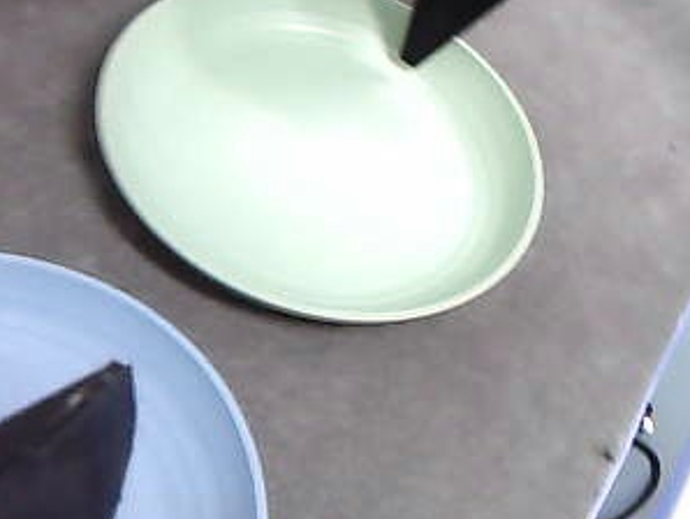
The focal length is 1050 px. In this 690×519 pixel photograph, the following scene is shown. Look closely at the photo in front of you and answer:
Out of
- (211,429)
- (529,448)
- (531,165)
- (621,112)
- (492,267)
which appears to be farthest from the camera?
(621,112)

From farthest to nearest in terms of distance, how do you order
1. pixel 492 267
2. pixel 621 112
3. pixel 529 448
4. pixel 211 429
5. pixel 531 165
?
pixel 621 112, pixel 531 165, pixel 492 267, pixel 529 448, pixel 211 429

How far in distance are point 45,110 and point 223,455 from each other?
181 mm

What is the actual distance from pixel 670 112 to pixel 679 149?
1.13 inches

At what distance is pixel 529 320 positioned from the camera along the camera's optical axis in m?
0.472

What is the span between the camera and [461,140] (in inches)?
20.65

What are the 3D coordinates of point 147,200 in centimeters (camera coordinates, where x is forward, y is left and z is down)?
(43.7, 7.9, -2.4)

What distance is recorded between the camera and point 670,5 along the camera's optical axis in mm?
648

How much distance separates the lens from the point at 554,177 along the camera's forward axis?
0.531 metres

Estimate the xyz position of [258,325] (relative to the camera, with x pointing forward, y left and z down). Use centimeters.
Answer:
(43.6, 3.4, 2.6)

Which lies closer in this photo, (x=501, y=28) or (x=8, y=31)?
(x=8, y=31)

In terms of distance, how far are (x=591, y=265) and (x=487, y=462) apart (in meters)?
0.125

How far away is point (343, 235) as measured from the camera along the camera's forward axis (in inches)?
18.50

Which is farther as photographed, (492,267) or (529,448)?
(492,267)

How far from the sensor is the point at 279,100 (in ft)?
1.656

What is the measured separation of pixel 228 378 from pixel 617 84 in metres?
0.299

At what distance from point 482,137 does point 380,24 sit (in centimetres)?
8.1

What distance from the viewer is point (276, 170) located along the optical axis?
48.0 cm

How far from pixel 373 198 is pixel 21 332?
16.4 cm

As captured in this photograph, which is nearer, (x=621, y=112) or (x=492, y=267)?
(x=492, y=267)

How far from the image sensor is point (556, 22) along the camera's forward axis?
604mm

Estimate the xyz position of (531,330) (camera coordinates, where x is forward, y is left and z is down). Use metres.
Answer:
(0.470, -0.084, 0.032)

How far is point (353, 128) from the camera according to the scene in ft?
1.668
